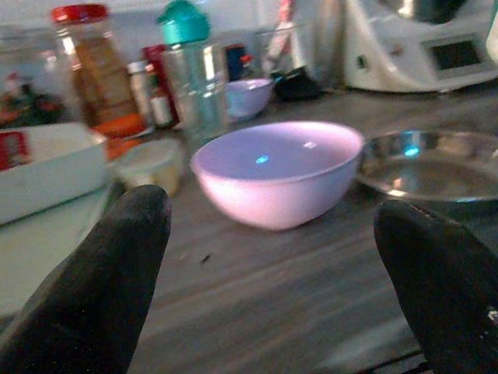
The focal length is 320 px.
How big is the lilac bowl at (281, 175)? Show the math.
Real size: about 12.4 cm
Endpoints: (199, 184), (356, 168)
Apparent size = sqrt((356 - 199)^2 + (184 - 168)^2) = 158 px
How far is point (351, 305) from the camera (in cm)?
19.5
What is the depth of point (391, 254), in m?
0.091
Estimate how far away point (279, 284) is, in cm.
21.9
